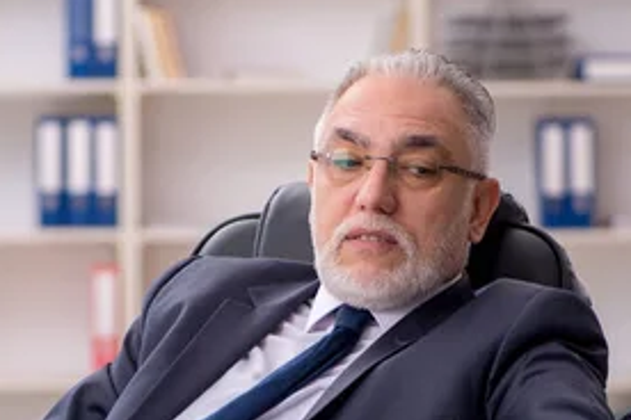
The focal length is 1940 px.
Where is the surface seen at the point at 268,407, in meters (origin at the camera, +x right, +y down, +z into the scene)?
(-0.05, 0.23, 2.21)

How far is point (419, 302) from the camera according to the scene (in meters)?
2.38

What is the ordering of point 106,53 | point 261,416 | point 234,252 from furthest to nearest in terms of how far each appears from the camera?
point 106,53, point 234,252, point 261,416

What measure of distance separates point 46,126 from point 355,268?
2.92 meters

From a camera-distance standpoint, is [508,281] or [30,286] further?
[30,286]

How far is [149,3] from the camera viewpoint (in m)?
5.48

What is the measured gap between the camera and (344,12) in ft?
18.1

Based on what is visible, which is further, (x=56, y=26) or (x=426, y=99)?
(x=56, y=26)

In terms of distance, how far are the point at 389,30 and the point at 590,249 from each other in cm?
90

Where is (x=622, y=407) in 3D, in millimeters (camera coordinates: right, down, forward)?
(881, 568, 5606)

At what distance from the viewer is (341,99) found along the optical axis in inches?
97.3

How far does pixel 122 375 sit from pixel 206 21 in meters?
3.10

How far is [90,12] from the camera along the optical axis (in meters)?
5.20

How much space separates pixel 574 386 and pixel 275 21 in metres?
3.58

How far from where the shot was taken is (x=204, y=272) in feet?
8.36

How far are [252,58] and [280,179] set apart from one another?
352 mm

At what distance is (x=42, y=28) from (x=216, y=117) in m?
0.56

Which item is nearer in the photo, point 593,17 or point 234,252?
point 234,252

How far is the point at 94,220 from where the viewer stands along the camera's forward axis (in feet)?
17.1

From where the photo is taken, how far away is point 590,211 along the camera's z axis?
5323mm

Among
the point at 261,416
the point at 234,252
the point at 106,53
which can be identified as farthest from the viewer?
the point at 106,53

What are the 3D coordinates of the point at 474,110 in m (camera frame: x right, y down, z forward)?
(0.20, -0.12, 2.45)

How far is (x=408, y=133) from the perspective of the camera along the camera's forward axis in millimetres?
2405
